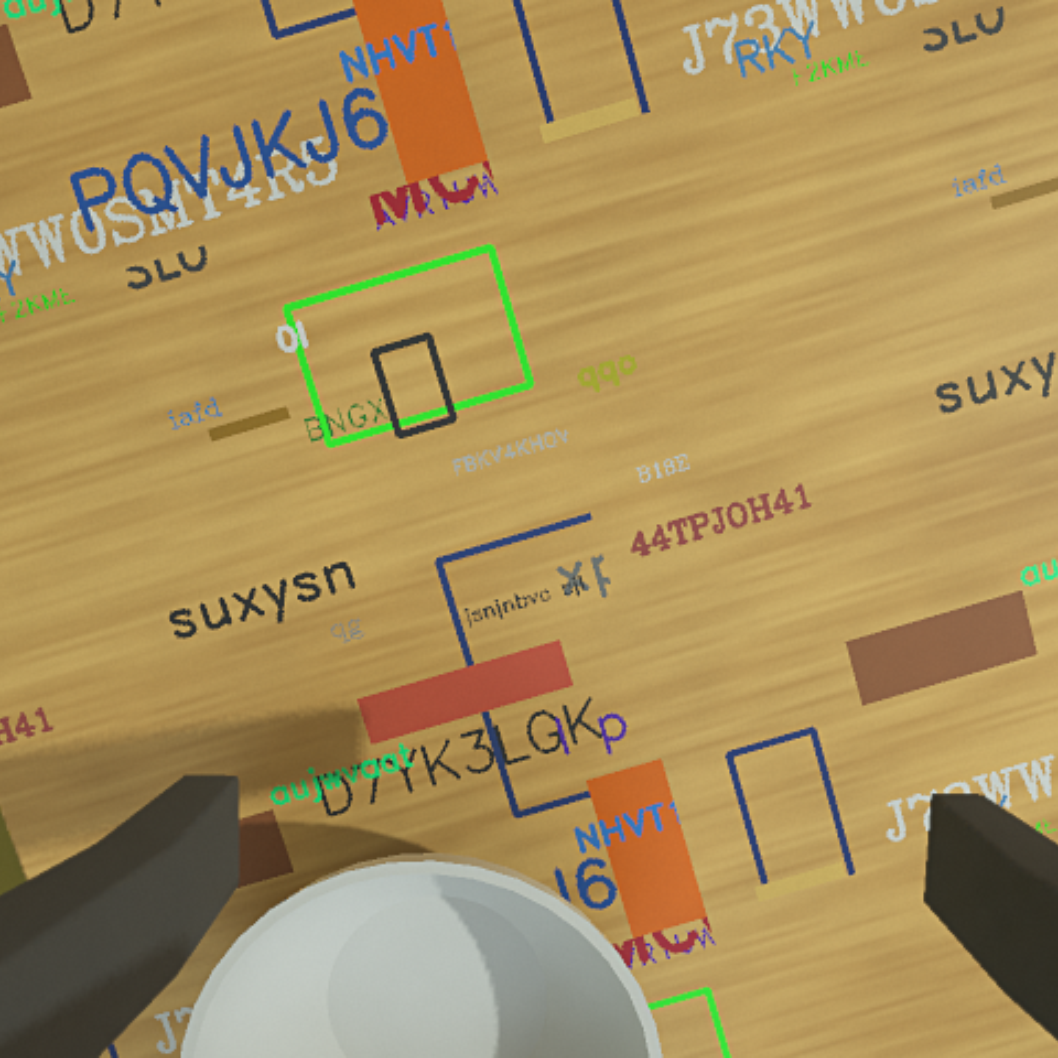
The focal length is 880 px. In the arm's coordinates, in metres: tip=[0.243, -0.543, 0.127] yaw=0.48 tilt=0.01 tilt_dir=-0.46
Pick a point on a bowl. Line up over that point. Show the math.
Bowl: pixel (422, 973)
Going straight down, the gripper lands at: (558, 668)
Error right in the image ≈ -0.034 m
Error up in the image ≈ -0.084 m
Image right, in the arm's axes = (cos(yaw), sin(yaw)) = (cos(0.48), sin(0.48)) = (0.887, 0.462)
Image up, in the arm's axes = (-sin(yaw), cos(yaw)) = (-0.462, 0.887)
Move = error right × image right + error up × image up = -0.034 × (0.887, 0.462) + (-0.084) × (-0.462, 0.887) = (0.009, -0.090) m
New position = tip + move = (0.243, -0.543) + (0.009, -0.090) = (0.252, -0.633) m
Distance to move = √(0.009² + (-0.090)²) = 0.090 m
Lined up to begin with (within 0.02 m)? 0.090 ≥ 0.02, so no
